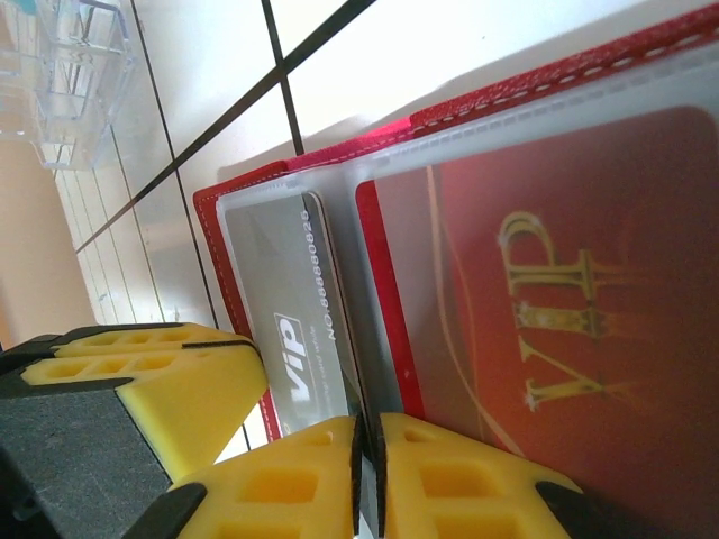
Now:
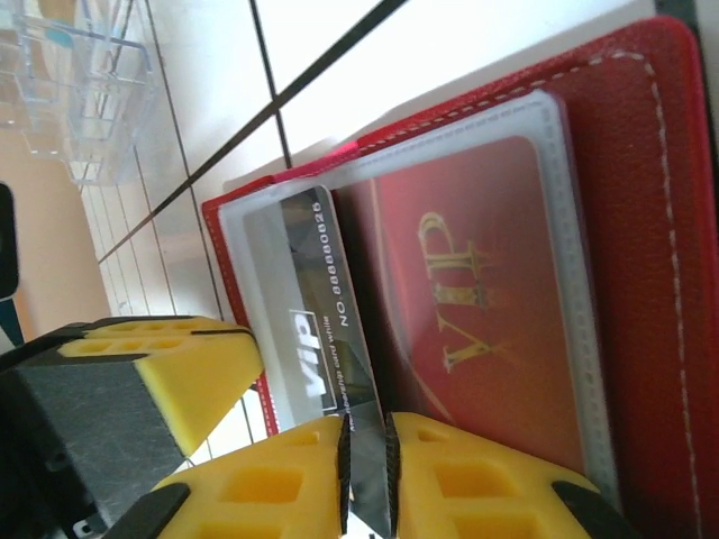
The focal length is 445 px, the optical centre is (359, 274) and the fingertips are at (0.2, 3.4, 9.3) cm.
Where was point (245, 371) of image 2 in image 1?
[247, 391]
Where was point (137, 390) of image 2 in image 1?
[121, 422]
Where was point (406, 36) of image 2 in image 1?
out of view
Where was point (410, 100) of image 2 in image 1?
[479, 68]
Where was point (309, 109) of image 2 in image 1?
[326, 78]
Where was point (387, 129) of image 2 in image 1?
[457, 102]
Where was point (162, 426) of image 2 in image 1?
[153, 462]
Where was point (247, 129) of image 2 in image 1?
[242, 104]
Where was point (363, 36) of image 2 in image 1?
out of view
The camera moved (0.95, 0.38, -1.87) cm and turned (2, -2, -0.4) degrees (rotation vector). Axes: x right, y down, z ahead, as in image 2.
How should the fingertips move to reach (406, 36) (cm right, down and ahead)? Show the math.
In image 1: out of view, so can't triangulate
Depth by eye ≈ 8.9 cm
Right of the camera = (x - centre x) * depth / focal length = (406 - 359) * 8.9 / 445 = 0.9 cm
Down from the camera = (y - centre y) * depth / focal length = (36 - 274) * 8.9 / 445 = -4.8 cm
From the fingertips = (right, down, depth) - fingertips = (0.9, -4.8, 8.9) - (0.2, 3.4, 9.3) = (0.7, -8.2, -0.4) cm
Is that point where the fingertips would close? no
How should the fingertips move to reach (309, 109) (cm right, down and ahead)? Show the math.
In image 1: (326, 78)
Lens distortion: small
Without the rotation = (326, 78) rotated by (-2, 2, 0.4) degrees = (343, 96)
Disparity in x = 343 - 309 = 34 px
Pixels from centre = 343 - 359 = -16 px
Depth = (focal length * move right - pixels from centre * move ahead) / disparity = (445 * 0.95 - (-16) * (-1.87)) / 34 = (422.75 - 29.92) / 34 = 392.83 / 34 = 11.6 cm
Right of the camera = (x - centre x) * depth / focal length = (309 - 359) * 11.6 / 445 = -1.3 cm
Down from the camera = (y - centre y) * depth / focal length = (109 - 274) * 11.6 / 445 = -4.3 cm
From the fingertips = (right, down, depth) - fingertips = (-1.3, -4.3, 11.6) - (0.2, 3.4, 9.3) = (-1.5, -7.7, 2.3) cm
Is that point where the fingertips would close? no
